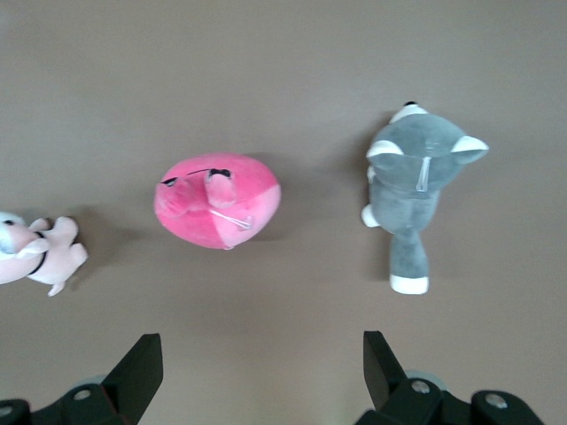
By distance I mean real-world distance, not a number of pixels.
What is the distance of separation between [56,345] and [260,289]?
45.3cm

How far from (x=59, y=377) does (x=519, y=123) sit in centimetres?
100.0

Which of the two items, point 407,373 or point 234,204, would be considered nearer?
point 234,204

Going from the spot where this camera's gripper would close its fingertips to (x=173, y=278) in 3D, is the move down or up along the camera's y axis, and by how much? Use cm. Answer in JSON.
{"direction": "down", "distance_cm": 6.3}

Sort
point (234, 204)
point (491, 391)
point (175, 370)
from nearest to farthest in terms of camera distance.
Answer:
point (491, 391) < point (234, 204) < point (175, 370)

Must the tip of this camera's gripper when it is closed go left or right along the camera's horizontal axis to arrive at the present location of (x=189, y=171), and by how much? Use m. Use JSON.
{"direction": "left", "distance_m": 0.120}

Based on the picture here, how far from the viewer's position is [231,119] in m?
0.582

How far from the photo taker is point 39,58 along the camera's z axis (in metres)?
0.589

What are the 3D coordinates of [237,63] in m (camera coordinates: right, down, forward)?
(-0.079, -0.248, 0.562)

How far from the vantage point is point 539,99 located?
0.534m

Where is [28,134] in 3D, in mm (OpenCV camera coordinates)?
(-467, -145, 617)

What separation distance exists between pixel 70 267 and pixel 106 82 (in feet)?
1.112

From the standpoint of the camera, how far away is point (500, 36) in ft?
1.709

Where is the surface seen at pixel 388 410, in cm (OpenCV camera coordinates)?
(2.8, 5.4, 9.3)

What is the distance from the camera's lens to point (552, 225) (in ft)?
1.870

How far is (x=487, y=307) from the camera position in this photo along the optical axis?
0.608m

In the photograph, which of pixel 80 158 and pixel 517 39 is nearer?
pixel 517 39

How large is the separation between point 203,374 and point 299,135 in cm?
50.6

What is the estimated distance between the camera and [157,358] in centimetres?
14.8

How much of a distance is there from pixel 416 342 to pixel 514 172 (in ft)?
1.124

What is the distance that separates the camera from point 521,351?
618mm

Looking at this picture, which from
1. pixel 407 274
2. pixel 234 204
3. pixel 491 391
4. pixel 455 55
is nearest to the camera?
pixel 491 391

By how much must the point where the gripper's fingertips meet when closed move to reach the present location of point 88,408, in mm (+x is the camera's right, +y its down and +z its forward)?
(-46, -4, -67)

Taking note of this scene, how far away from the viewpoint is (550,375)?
2.041 ft

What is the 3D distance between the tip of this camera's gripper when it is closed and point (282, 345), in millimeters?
532

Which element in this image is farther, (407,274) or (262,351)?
(262,351)

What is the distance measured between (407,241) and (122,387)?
454mm
